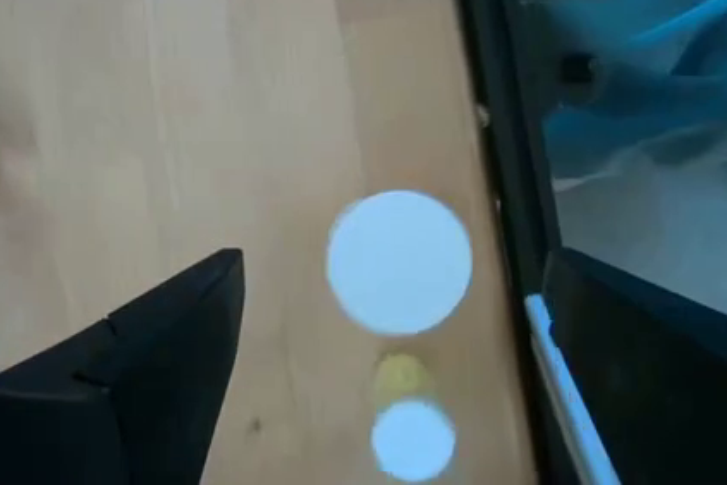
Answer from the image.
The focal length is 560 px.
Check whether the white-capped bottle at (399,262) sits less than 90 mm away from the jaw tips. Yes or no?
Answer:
Yes
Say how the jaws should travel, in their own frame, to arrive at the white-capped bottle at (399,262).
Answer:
9 mm to the right / 29 mm down / 60 mm forward
